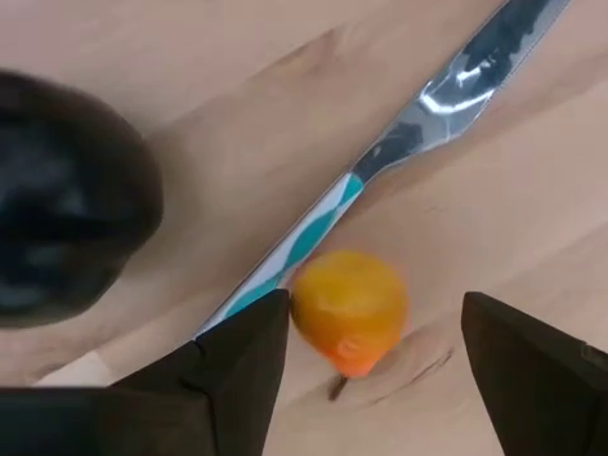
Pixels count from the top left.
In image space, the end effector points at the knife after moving up.
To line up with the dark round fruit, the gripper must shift left.
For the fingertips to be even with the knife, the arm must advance 2.6cm.
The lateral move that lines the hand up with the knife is 0.1cm to the left.
